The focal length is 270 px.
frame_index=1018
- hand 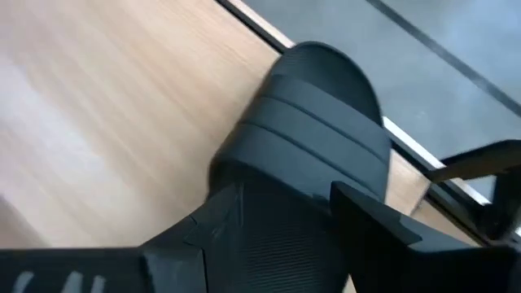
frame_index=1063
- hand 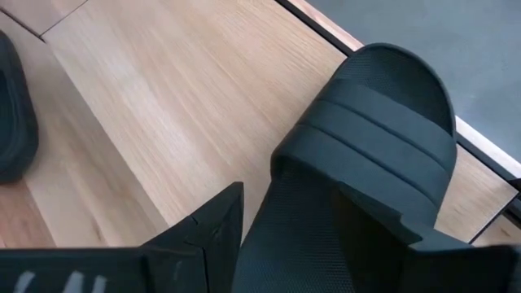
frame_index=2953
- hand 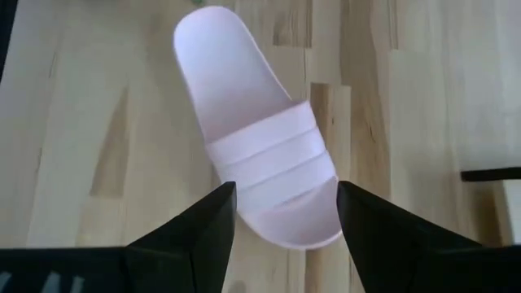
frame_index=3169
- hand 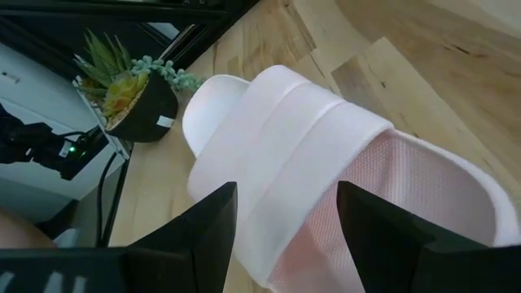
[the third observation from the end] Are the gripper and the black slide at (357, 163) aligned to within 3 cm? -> no
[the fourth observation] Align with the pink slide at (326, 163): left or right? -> right
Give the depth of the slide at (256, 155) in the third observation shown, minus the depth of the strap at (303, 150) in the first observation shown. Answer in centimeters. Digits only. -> 7.1
